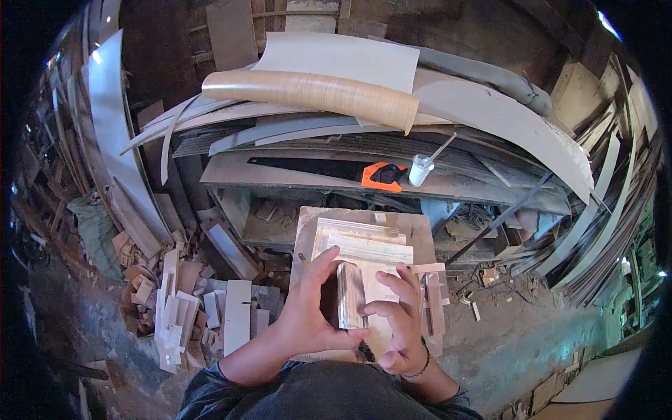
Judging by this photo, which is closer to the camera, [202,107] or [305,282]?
[305,282]

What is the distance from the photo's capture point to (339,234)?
56.4cm

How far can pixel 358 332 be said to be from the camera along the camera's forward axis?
0.733 feet

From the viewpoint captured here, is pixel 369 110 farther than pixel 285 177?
No

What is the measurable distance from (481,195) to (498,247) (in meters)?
0.67

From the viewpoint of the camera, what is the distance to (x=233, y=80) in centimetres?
38.7

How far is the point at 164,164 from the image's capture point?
0.42 meters

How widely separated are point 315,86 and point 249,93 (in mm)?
161

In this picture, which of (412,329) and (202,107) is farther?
(202,107)

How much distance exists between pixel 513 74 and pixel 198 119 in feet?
4.03

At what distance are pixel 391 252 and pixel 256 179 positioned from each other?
47.0cm

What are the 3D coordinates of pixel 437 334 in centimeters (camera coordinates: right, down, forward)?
(24.6, 30.0, 45.1)

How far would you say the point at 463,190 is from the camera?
701mm

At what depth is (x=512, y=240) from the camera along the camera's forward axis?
1.03 metres

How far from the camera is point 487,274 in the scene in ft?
5.04

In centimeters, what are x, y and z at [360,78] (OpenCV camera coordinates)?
(5.3, -37.8, 50.0)

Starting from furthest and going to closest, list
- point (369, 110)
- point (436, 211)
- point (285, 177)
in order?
point (436, 211) → point (285, 177) → point (369, 110)

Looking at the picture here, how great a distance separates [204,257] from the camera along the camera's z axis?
130.8 cm

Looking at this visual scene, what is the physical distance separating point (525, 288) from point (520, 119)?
76.61 inches

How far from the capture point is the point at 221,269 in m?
1.27

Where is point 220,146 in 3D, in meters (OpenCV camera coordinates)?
(-0.347, -0.203, 0.524)

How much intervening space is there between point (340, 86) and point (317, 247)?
38.1cm

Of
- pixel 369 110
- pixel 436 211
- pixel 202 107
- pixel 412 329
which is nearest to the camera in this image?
pixel 412 329
